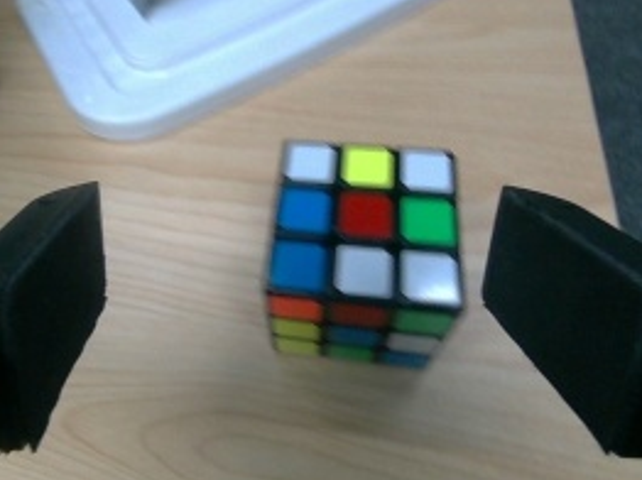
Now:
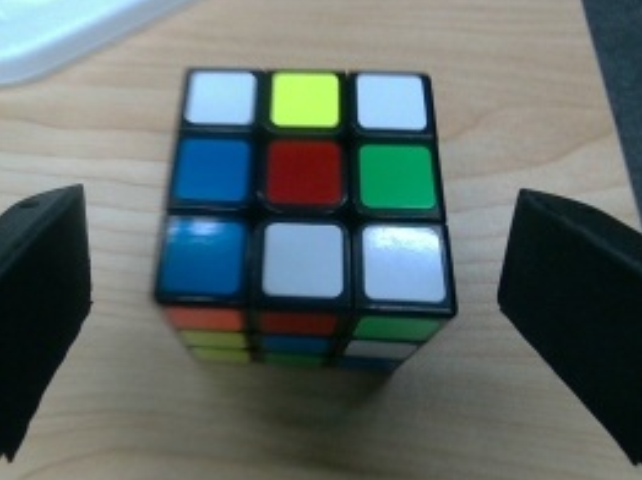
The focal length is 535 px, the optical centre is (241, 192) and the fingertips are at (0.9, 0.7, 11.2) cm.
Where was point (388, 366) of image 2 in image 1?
[418, 361]
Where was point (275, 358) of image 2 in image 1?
[337, 351]
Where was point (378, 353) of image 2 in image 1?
[411, 347]
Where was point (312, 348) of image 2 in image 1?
[365, 341]
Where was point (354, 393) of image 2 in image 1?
[393, 384]
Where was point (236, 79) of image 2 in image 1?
[322, 151]
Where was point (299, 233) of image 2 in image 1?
[361, 255]
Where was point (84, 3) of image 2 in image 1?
[194, 81]
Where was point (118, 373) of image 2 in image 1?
[217, 357]
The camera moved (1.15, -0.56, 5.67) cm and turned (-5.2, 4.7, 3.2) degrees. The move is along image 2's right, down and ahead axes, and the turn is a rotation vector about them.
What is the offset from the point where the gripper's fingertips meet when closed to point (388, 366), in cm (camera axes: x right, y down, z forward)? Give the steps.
Same point in image 1: (418, 361)
Lens distortion: small
Corrected for the turn = (418, 361) rotated by (5.2, -4.7, -3.2) degrees = (374, 297)
Shift in y = 297 - 366 = -69 px
Pixels from centre = 297 - 192 = 105 px
Depth = (focal length * move down - pixels from centre * move ahead) / shift = (535 * (-0.56) - 105 * 5.67) / (-69) = (-299.6 - 595.35) / (-69) = -894.95 / (-69) = 13.0 cm
Right of the camera = (x - centre x) * depth / focal length = (388 - 241) * 13.0 / 535 = 3.6 cm
Down from the camera = (y - centre y) * depth / focal length = (366 - 192) * 13.0 / 535 = 4.2 cm
From the fingertips = (right, down, depth) - fingertips = (3.6, 4.2, 13.0) - (0.9, 0.7, 11.2) = (2.7, 3.5, 1.8) cm
Between the fingers? no
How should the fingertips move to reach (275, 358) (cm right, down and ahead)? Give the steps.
Same point in image 1: (337, 351)
Lens distortion: small
Corrected for the turn = (337, 351) rotated by (5.2, -4.7, -3.2) degrees = (298, 294)
Shift in y = 294 - 358 = -64 px
Pixels from centre = 294 - 192 = 102 px
Depth = (focal length * move down - pixels from centre * move ahead) / shift = (535 * (-0.56) - 102 * 5.67) / (-64) = (-299.6 - 578.34) / (-64) = -877.94 / (-64) = 13.7 cm
Right of the camera = (x - centre x) * depth / focal length = (275 - 241) * 13.7 / 535 = 0.9 cm
Down from the camera = (y - centre y) * depth / focal length = (358 - 192) * 13.7 / 535 = 4.3 cm
From the fingertips = (right, down, depth) - fingertips = (0.9, 4.3, 13.7) - (0.9, 0.7, 11.2) = (0.0, 3.6, 2.5) cm
Between the fingers? no
